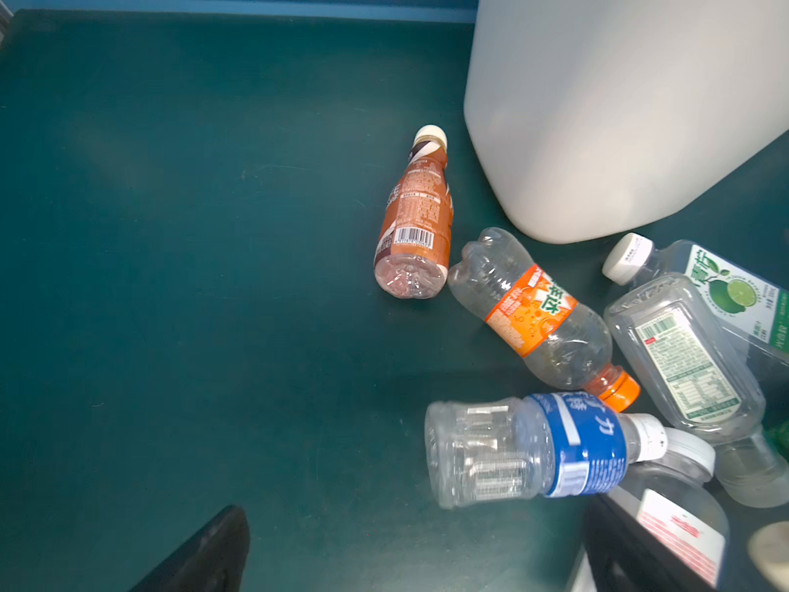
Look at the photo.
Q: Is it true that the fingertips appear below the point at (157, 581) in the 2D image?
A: No.
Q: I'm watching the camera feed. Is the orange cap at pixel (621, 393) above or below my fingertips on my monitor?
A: Above.
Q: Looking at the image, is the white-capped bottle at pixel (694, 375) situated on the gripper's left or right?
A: Right.
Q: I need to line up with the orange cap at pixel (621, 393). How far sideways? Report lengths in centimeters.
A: 15.3 centimeters to the right.
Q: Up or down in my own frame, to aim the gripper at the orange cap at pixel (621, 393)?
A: Down.
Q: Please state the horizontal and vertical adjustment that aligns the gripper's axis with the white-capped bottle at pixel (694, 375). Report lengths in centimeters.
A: 19.6 centimeters to the right; 4.6 centimeters down.
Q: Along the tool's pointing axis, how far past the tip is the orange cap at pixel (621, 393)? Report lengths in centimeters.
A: 12.3 centimeters.
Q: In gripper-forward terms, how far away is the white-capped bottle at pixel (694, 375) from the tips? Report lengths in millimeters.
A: 120 millimeters.
